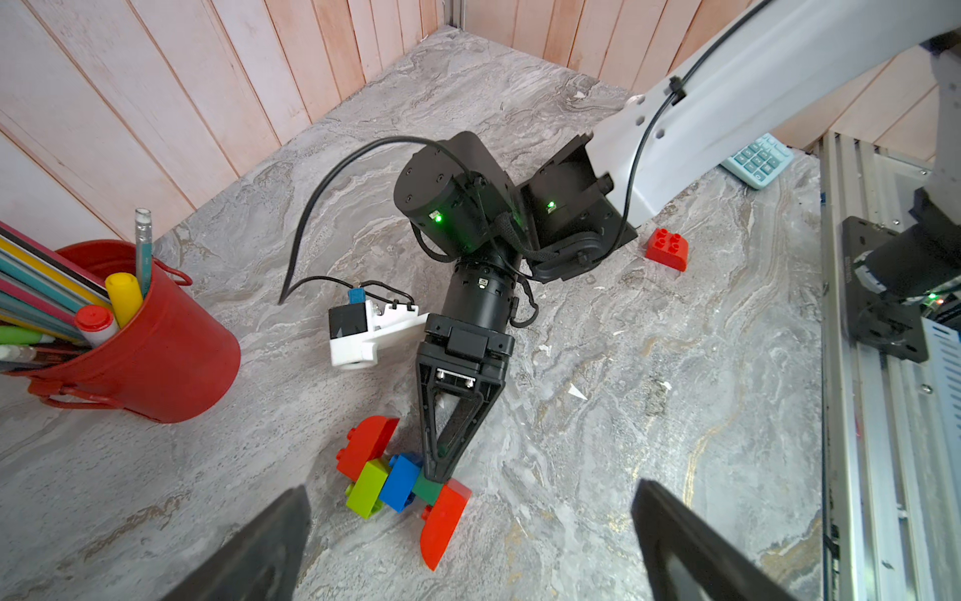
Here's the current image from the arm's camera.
left or right to line up w/ the white bracket located at x=359, y=344?

left

How far must the end effector move forward until its tips are level with the white bracket located at x=359, y=344? Give it in inches. Roughly is fine.

6 in

what's the forward distance to the blue plug located at x=356, y=296 from the fingertips along the approach axis
Give it in inches. Roughly is fine.

8 in

